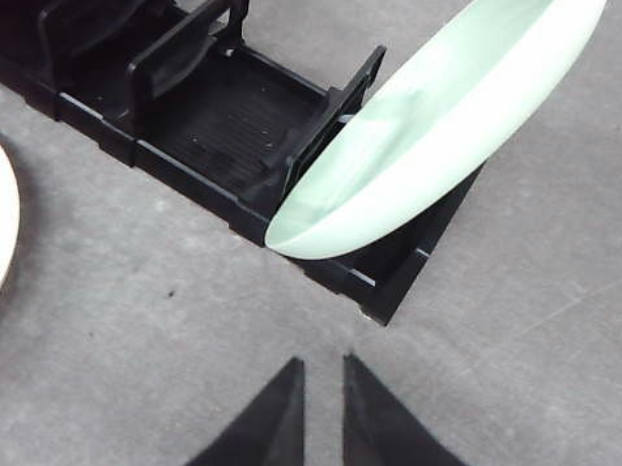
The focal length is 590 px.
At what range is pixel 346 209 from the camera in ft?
0.685

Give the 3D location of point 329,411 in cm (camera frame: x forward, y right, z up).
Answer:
(29.7, 1.0, -9.0)

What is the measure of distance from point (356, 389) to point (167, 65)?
0.289 m

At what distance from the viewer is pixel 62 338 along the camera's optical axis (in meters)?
0.296

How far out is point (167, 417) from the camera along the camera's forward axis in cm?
28.5

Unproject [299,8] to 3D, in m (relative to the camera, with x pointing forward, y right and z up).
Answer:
(0.449, -0.008, 0.170)

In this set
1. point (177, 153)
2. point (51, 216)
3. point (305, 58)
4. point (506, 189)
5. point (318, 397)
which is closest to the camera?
point (318, 397)

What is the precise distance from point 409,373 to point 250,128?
17.9 centimetres

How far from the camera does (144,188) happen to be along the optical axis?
1.141 feet

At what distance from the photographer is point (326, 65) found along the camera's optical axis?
0.423 meters

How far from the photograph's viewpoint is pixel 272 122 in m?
0.380

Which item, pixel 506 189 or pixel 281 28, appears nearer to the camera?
pixel 506 189

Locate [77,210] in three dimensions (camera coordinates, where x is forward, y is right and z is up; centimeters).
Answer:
(33.4, -13.0, 1.2)

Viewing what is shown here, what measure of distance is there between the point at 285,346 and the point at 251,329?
0.066 feet

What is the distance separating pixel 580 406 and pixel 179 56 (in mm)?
302

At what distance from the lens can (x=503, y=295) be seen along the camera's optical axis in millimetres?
346

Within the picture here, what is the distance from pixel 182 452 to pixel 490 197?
0.241m

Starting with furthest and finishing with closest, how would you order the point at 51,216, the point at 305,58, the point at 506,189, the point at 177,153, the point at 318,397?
the point at 305,58, the point at 506,189, the point at 177,153, the point at 51,216, the point at 318,397

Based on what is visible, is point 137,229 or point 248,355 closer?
point 248,355

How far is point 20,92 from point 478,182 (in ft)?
0.957

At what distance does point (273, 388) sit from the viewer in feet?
0.359

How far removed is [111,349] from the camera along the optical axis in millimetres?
298

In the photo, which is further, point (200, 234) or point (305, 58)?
point (305, 58)
